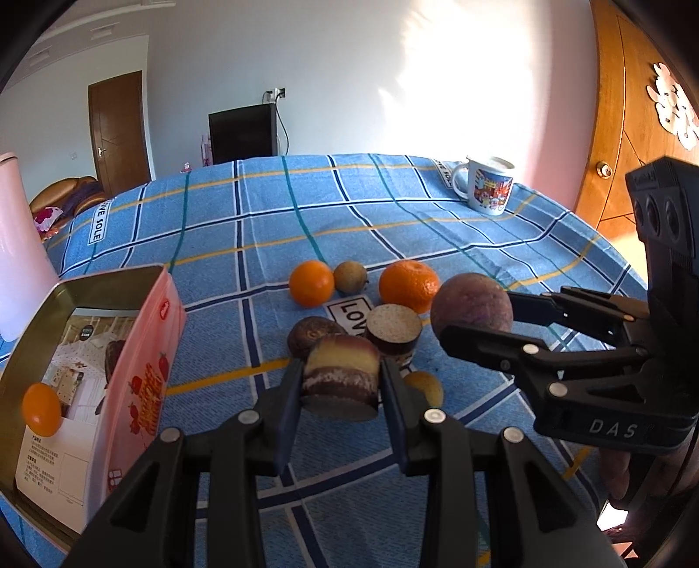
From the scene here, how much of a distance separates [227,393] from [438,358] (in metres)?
0.137

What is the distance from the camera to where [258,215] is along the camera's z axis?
326 millimetres

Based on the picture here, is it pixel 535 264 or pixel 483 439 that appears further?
pixel 535 264

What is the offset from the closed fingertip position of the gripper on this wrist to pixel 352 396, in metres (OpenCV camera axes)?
(0.004, 0.001, -0.035)

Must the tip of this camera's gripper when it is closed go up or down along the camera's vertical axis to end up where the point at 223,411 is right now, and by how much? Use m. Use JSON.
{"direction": "down", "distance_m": 0.029}

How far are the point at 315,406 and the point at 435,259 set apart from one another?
8.42 inches

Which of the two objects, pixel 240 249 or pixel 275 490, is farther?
pixel 240 249

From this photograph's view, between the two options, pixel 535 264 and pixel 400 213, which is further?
pixel 400 213

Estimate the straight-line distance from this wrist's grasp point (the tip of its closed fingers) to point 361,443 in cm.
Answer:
4.1

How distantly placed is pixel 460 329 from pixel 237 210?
0.314 metres

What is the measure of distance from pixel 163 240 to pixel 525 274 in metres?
0.442

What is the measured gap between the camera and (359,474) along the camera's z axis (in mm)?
110

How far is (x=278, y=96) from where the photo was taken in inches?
51.05

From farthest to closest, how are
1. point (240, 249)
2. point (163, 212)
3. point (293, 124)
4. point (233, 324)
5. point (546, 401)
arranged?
point (293, 124) → point (163, 212) → point (240, 249) → point (233, 324) → point (546, 401)

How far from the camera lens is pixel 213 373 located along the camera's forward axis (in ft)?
0.494

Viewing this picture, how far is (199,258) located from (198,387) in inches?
6.22

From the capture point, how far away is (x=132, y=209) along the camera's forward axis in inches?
11.32

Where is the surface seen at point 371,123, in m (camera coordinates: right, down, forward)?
(0.146, -0.881, 1.128)

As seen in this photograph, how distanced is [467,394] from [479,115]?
3.904ft

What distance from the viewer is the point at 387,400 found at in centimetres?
9.5

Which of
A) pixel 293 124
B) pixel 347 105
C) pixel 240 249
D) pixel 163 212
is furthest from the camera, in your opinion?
pixel 293 124

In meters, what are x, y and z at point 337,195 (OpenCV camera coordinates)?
(-0.006, -0.154, 0.375)

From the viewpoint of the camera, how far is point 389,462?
11.5 cm

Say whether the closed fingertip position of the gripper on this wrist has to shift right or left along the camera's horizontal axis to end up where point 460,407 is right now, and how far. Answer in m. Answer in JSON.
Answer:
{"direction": "right", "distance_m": 0.071}

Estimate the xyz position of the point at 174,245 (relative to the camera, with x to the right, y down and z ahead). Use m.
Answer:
(-0.202, -0.065, 0.274)

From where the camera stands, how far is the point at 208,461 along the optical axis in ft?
0.201

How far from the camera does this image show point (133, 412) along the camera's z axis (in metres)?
0.097
